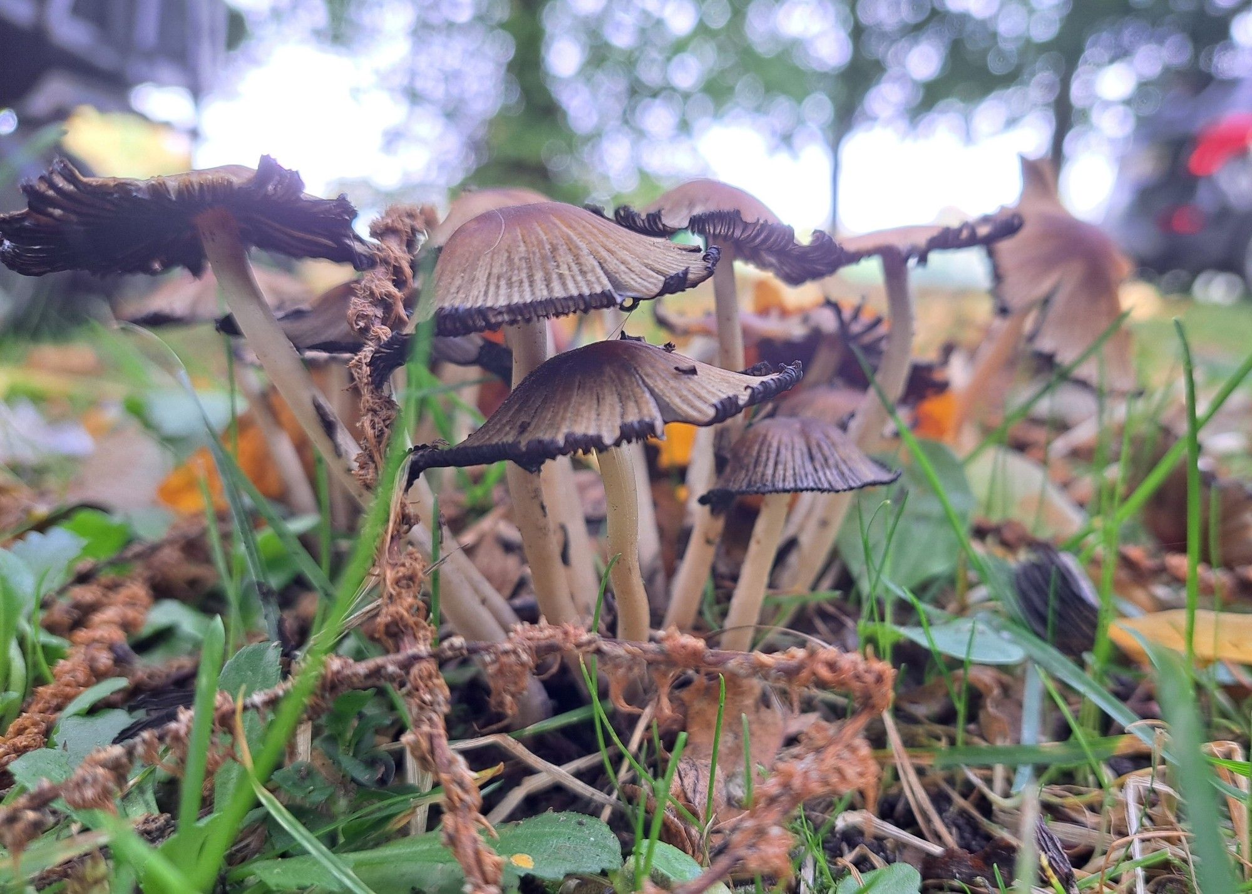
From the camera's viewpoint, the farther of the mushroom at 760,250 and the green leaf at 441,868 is the mushroom.
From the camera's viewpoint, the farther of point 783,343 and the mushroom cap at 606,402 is point 783,343.
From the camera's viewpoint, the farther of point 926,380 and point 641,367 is point 926,380.
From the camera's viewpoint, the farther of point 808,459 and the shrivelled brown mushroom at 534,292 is point 808,459.
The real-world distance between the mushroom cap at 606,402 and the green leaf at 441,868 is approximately 0.067 m.
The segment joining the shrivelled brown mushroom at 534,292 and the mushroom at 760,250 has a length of 0.072 m.
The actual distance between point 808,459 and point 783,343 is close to 0.068 m.
